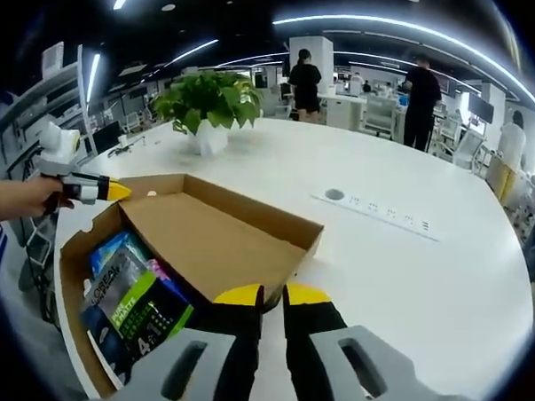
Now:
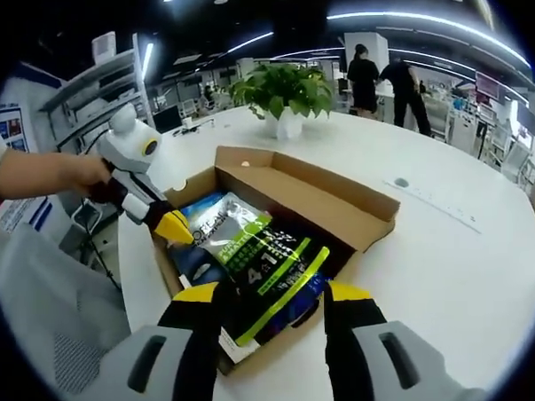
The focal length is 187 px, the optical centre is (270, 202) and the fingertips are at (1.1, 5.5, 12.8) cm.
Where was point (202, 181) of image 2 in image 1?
[108, 220]
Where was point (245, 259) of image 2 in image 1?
[133, 327]
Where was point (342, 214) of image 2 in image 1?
[253, 246]
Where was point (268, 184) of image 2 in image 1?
[171, 219]
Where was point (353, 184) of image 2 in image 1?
[267, 208]
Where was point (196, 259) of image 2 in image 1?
[98, 321]
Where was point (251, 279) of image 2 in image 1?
[142, 350]
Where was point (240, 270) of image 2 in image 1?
[132, 338]
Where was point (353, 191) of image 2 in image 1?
[267, 217]
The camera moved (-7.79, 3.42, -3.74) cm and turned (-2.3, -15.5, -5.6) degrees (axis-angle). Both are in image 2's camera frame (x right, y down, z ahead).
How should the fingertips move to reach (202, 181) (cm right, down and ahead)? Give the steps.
In image 1: (108, 220)
Lens distortion: too large to triangulate
Depth ≈ 33.1 cm
Right of the camera ≈ -12.6 cm
Down from the camera ≈ -4.0 cm
From the fingertips = (right, down, depth) - fingertips = (-12.6, -4.0, 33.1) - (1.1, 5.5, 12.8) = (-13.7, -9.5, 20.3) cm
Would closing now pinch that exact spot? no
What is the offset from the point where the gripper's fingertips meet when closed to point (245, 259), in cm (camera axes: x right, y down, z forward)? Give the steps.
In image 1: (133, 327)
Lens distortion: too large to triangulate
Depth ≈ 17.9 cm
Right of the camera ≈ -2.5 cm
Down from the camera ≈ 5.6 cm
From the fingertips = (right, down, depth) - fingertips = (-2.5, 5.6, 17.9) - (1.1, 5.5, 12.8) = (-3.6, 0.1, 5.1) cm
Would closing now pinch that exact spot? no
